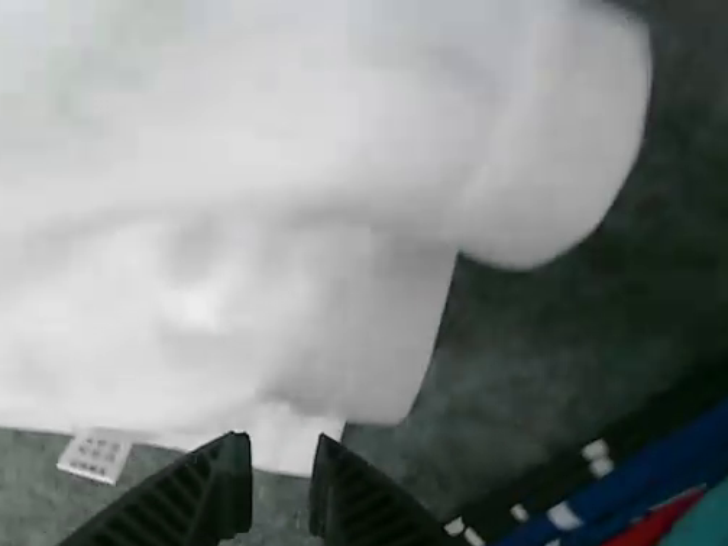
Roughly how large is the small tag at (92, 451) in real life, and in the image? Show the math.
True size ≈ 1.4 cm
Opposite edges: (70, 444), (125, 462)
Apparent size = √((125 − 70)² + (462 − 444)²) = 58 px
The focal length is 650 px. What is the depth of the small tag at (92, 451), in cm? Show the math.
Distance = focal length × true size / apparent size = 650 × 1.4 / 58 = 15.7 cm
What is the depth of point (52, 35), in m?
0.118
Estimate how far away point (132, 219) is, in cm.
13.5
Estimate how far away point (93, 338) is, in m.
0.153
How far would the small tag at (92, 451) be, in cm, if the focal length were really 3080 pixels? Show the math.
Distance = focal length × true size / apparent size = 3080 × 1.4 / 58 = 74.3 cm
